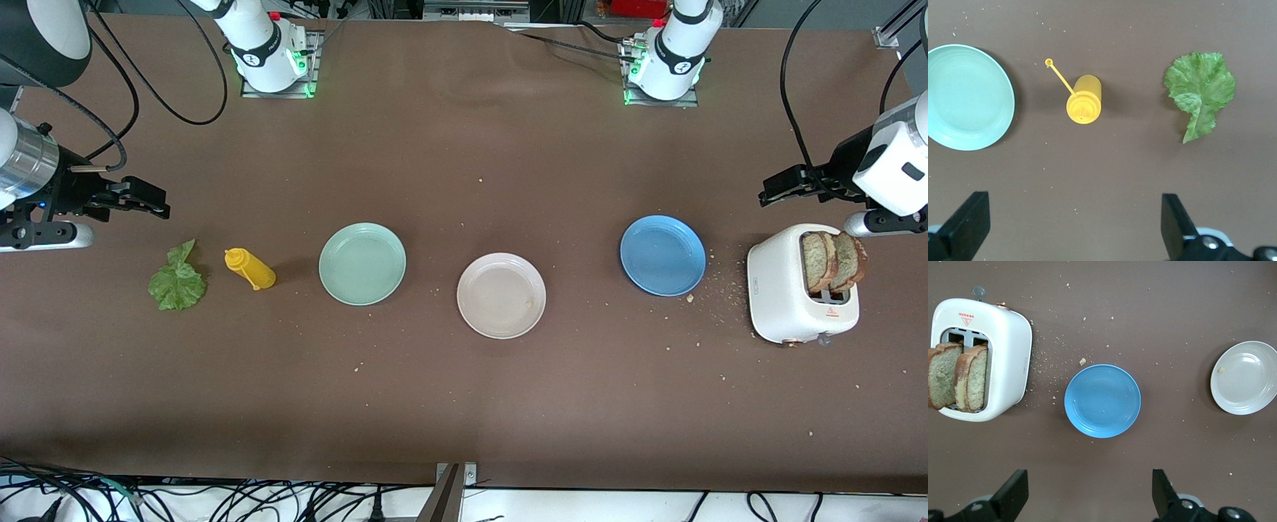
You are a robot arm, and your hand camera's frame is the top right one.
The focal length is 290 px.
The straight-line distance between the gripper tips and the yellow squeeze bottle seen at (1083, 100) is 23 centimetres.
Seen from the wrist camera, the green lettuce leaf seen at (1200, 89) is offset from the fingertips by 20 centimetres to the right.
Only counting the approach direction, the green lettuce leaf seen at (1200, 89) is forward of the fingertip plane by 36 centimetres.
